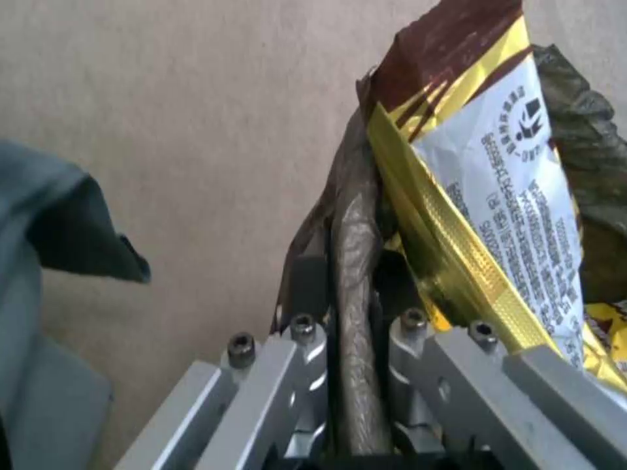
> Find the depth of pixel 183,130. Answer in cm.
Roughly 50.4 centimeters.
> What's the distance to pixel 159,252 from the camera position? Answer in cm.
Roughly 43.3 centimeters.
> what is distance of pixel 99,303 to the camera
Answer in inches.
Roughly 15.7 inches.
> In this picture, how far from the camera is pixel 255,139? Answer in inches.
Roughly 20.5 inches.
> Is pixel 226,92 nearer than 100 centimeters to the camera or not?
Yep.
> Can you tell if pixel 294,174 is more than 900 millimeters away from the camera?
Nope.
